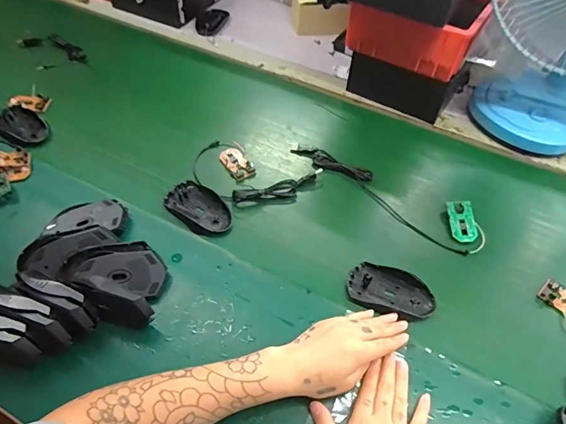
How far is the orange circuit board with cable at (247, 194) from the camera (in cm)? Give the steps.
Opposite edges: (197, 155), (312, 185)
True span ≈ 18.8 cm
Apparent span = √((312 − 197)² + (185 − 155)²) = 119 px
Focal length ≈ 410 px
Distance = focal length × true span / apparent span = 410 × 18.8 / 119 = 64.8 cm
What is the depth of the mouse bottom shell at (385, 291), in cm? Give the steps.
Opposite edges: (347, 280), (436, 305)
True span ≈ 12.2 cm
Apparent span = √((436 − 347)² + (305 − 280)²) = 92 px
Distance = focal length × true span / apparent span = 410 × 12.2 / 92 = 54.4 cm
